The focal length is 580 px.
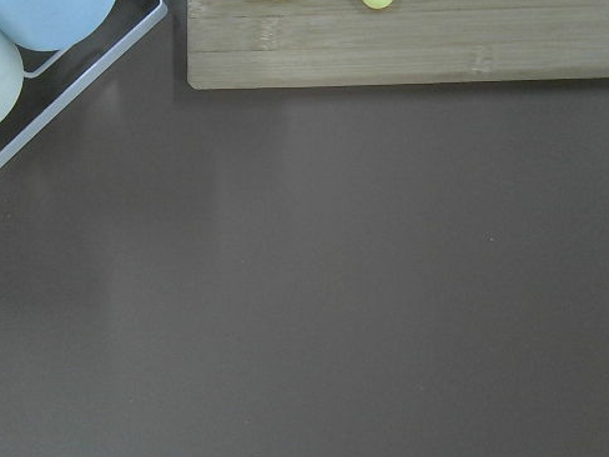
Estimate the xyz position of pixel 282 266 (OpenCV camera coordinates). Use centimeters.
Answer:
(-1.4, 2.5, 37.6)

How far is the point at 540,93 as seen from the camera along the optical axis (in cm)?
37.5

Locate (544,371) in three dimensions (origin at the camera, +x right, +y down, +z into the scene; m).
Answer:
(0.150, 0.089, 0.372)

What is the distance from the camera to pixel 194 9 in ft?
1.201

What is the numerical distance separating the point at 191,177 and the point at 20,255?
0.125 m

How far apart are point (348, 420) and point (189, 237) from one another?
15.5cm

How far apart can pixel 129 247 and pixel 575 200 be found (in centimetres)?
28.8

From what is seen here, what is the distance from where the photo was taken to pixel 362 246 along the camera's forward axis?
37.5 cm

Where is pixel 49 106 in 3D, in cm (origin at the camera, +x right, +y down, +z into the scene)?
(-16.7, -8.0, 37.2)

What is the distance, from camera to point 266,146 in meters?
0.377

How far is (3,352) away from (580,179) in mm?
391

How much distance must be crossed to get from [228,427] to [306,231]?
0.135 m

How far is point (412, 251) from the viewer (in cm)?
37.4

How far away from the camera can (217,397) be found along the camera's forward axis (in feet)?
1.233

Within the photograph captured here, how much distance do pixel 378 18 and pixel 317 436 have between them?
268 millimetres

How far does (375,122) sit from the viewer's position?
1.233 feet

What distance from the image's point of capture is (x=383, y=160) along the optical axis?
37.5 cm

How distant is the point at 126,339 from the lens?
0.377m
